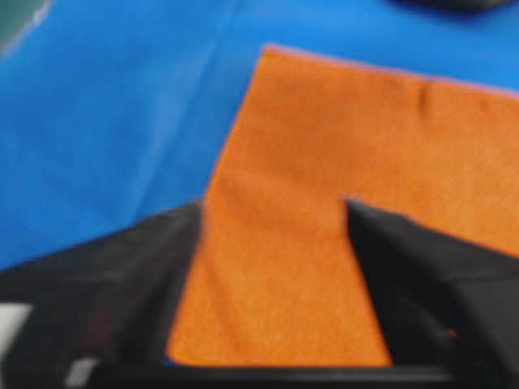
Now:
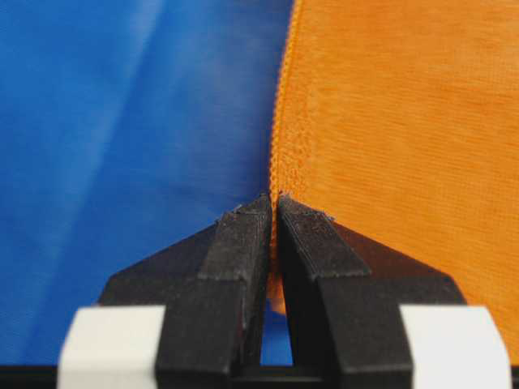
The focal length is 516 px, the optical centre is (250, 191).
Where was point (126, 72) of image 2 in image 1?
[132, 217]
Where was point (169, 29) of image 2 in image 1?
[163, 192]
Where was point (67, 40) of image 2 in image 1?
[95, 196]
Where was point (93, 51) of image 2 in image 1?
[112, 203]
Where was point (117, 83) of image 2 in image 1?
[127, 224]
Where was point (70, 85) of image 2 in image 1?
[95, 224]
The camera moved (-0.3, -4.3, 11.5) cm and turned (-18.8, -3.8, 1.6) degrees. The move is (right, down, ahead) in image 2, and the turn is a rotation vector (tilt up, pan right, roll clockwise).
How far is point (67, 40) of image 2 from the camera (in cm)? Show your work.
Same point in image 1: (95, 196)
Lens distortion: small
Corrected for the turn = (95, 196) rotated by (18.8, 3.8, -1.6) degrees = (123, 27)
Disparity in x = 123 - 67 = 56 px
Pixels from centre = 123 - 250 = -127 px
Depth = (focal length × move right - pixels from centre × move ahead) / disparity = (516 × (-0.3) - (-127) × 11.5) / 56 = (-154.8 - (-1460.5)) / 56 = 1305.7 / 56 = 23.3 cm
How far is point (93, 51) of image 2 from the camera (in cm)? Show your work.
Same point in image 1: (112, 203)
Lens distortion: small
Corrected for the turn = (112, 203) rotated by (18.8, 3.8, -1.6) degrees = (141, 33)
Disparity in x = 141 - 93 = 48 px
Pixels from centre = 141 - 250 = -109 px
Depth = (focal length × move right - pixels from centre × move ahead) / disparity = (516 × (-0.3) - (-109) × 11.5) / 48 = (-154.8 - (-1253.5)) / 48 = 1098.7 / 48 = 22.9 cm
